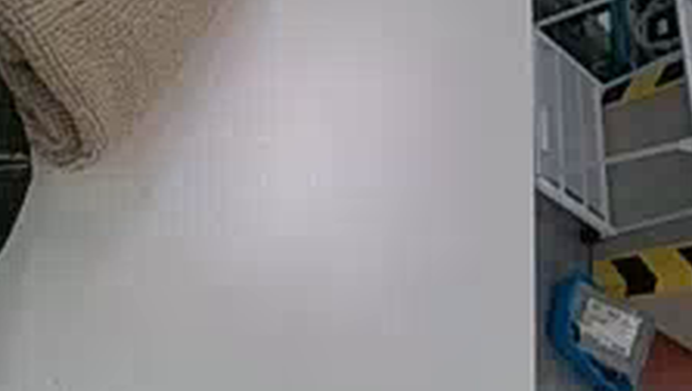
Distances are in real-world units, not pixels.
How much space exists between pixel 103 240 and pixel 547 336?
1830 millimetres

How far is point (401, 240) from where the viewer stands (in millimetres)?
330

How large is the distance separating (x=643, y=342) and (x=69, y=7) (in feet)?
6.571

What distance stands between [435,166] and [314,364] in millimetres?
136

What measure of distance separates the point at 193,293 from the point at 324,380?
68 mm

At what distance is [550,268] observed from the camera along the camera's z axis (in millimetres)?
1998

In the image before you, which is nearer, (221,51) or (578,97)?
(221,51)

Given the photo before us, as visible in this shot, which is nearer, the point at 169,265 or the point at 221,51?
the point at 169,265

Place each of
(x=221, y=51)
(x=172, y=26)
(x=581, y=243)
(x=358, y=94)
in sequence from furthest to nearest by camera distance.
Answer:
(x=581, y=243)
(x=358, y=94)
(x=221, y=51)
(x=172, y=26)

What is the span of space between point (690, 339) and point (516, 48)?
2.250 metres

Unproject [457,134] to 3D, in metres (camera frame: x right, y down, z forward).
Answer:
(0.061, -0.034, 0.386)

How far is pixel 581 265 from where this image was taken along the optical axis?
2134 millimetres

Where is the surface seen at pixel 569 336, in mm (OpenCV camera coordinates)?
(572, 365, 1867)

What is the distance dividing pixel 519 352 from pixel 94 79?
267 millimetres

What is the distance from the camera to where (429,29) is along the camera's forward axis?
0.396 meters

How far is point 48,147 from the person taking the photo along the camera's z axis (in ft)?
0.662

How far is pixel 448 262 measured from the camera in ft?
1.148

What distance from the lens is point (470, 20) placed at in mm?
429

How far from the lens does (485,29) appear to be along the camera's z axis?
1.447 ft

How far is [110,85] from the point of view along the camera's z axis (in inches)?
7.95

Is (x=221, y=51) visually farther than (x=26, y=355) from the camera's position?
Yes

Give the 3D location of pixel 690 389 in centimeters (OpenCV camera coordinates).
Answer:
(113.2, 64.2, 244.3)

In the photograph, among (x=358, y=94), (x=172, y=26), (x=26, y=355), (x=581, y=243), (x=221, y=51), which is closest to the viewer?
(x=26, y=355)
